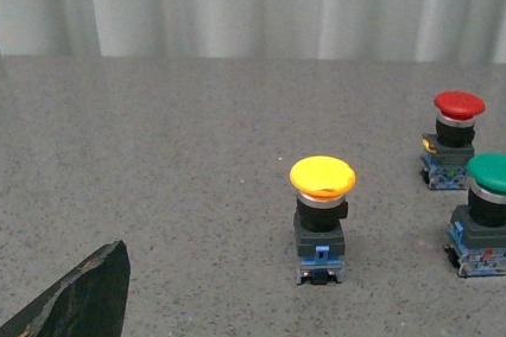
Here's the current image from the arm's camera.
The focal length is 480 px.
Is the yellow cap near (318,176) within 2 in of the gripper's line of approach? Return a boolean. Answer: false
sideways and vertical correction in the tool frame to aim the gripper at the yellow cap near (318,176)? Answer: The gripper should go 1.6 cm to the right and 8.1 cm down.
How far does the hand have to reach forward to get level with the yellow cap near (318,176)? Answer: About 15.1 cm, forward only.
